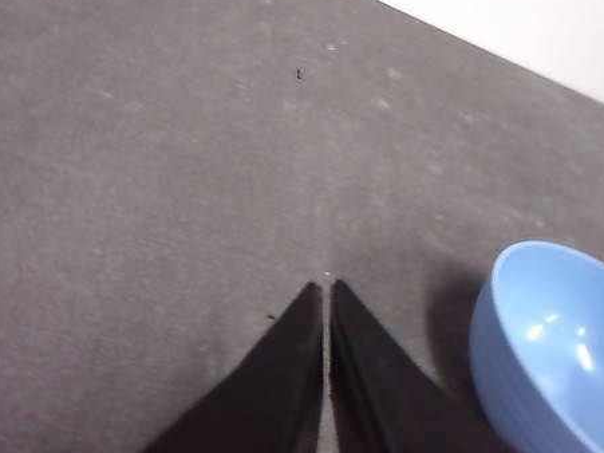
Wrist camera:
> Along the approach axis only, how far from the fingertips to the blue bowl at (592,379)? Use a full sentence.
The fingertips would draw level with the blue bowl at (592,379) after a forward move of 15.1cm.
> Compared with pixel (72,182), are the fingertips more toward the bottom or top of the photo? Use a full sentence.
The fingertips are nearer the bottom of the photo than pixel (72,182).
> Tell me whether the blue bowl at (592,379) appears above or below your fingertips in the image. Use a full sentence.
The blue bowl at (592,379) appears below the fingertips in the image.
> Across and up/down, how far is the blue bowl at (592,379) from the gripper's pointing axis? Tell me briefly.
You'd move 13.6cm right and 15.0cm down.
